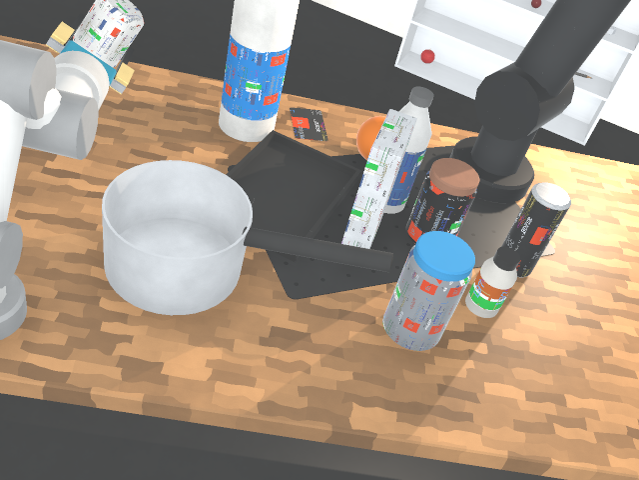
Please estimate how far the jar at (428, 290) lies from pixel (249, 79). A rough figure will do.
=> Roughly 43 centimetres
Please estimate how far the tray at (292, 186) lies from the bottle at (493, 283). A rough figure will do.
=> Roughly 32 centimetres
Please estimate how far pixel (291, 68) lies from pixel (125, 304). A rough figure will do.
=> Roughly 227 centimetres
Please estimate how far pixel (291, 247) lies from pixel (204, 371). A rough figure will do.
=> Roughly 17 centimetres
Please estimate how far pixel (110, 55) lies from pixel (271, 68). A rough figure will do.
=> Roughly 22 centimetres
